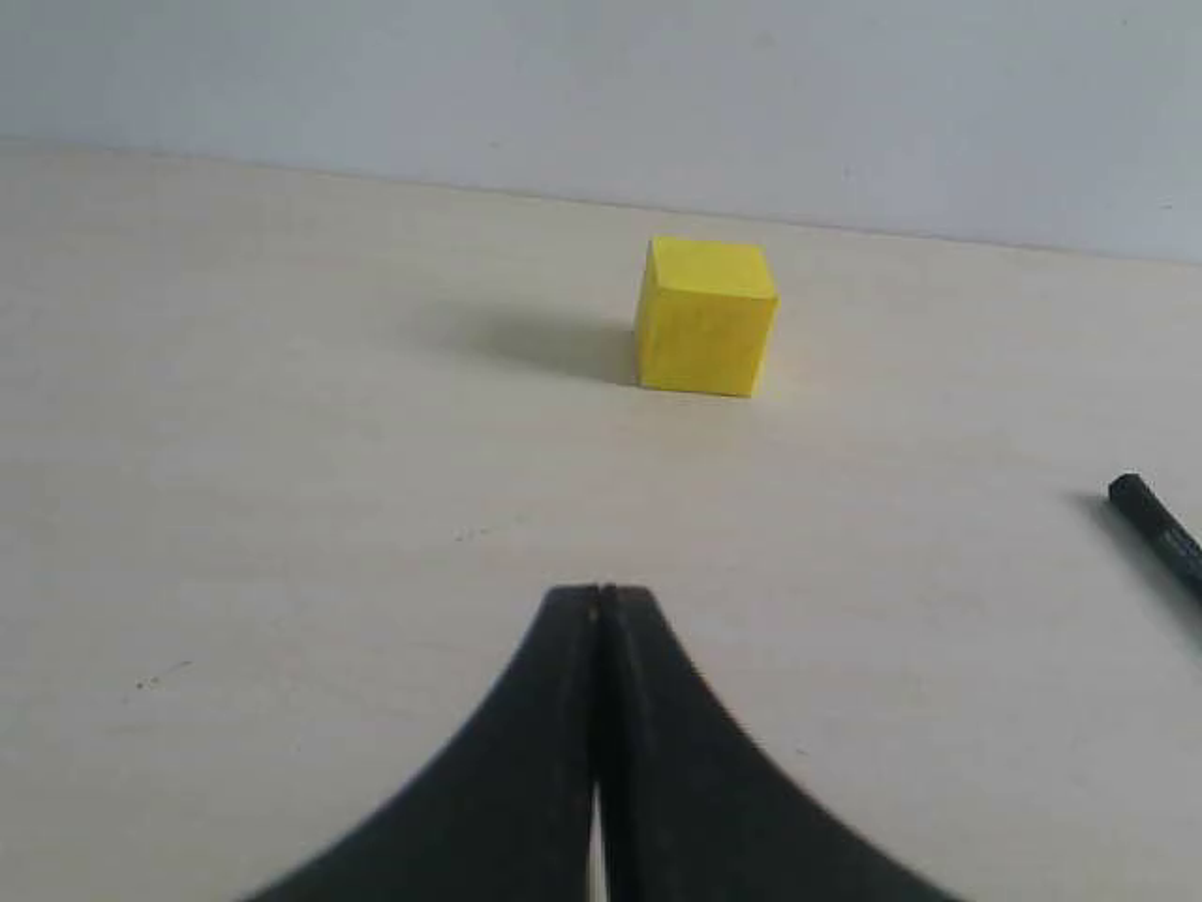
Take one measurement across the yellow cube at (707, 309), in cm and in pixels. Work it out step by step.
Real span ~ 7.9 cm
Edge pixels: (700, 392), (714, 240)
Apparent span = sqrt((714 - 700)**2 + (392 - 240)**2) = 153 px
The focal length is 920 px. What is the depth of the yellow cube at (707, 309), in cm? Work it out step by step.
Distance from the camera = focal length * real span / apparent span = 920 * 7.9 / 153 = 47.5 cm
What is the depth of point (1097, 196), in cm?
63.9
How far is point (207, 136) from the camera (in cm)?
62.8
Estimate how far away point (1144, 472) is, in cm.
45.9
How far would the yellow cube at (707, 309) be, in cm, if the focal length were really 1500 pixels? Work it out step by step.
Distance from the camera = focal length * real span / apparent span = 1500 * 7.9 / 153 = 77.5 cm
